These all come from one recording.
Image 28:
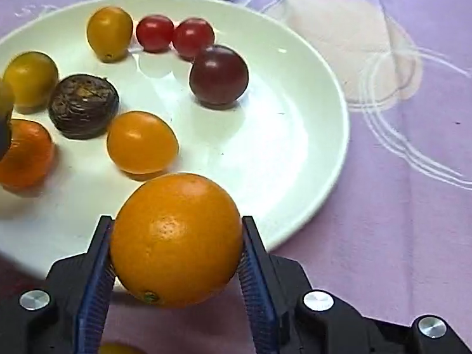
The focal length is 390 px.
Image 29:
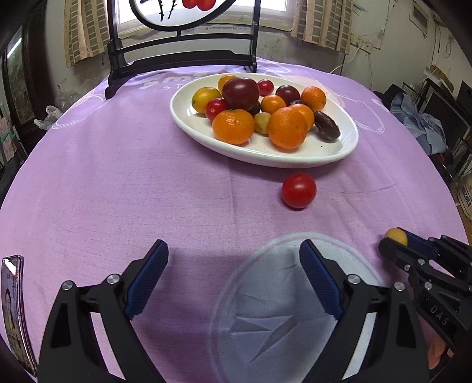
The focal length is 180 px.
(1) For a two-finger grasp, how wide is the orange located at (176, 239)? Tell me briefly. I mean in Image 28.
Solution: Somewhere near 3.6 cm.
